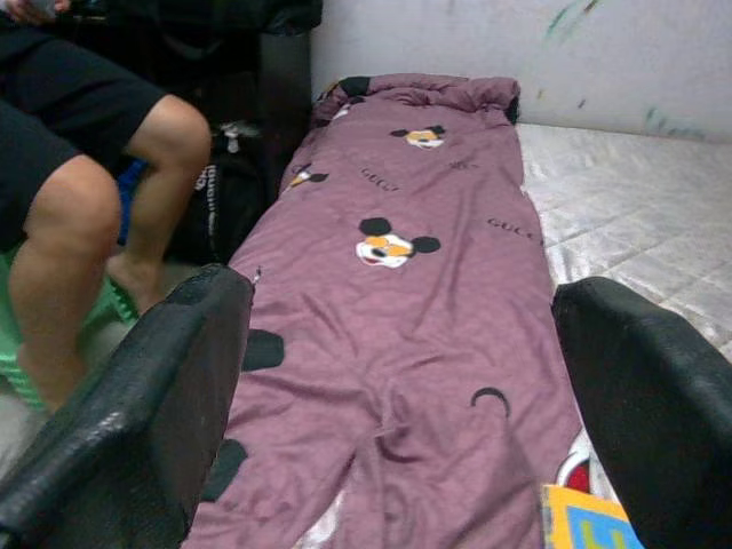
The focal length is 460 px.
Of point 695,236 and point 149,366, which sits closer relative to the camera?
point 149,366

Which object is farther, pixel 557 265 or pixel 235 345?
pixel 557 265

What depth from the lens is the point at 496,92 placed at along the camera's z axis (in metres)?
1.23

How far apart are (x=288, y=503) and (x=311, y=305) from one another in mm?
265

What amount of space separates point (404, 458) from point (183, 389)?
35.6 centimetres

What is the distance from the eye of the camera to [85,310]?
759 mm

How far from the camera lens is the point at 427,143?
1.09 meters

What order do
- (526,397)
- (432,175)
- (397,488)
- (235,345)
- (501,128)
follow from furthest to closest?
(501,128) → (432,175) → (526,397) → (397,488) → (235,345)

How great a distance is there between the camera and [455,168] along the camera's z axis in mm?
989

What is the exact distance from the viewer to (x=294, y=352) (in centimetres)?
54.1

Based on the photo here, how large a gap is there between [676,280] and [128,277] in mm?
1054

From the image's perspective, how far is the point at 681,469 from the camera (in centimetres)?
6.3

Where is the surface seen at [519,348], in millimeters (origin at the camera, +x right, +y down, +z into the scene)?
(182, 92, 553)

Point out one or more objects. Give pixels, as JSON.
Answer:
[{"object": "dark bag", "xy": [230, 206]}]

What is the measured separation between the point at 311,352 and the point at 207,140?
553mm

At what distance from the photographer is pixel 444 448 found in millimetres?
403

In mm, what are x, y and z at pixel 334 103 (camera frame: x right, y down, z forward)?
(-89, -480, 1341)

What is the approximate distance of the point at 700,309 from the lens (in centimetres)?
68.0
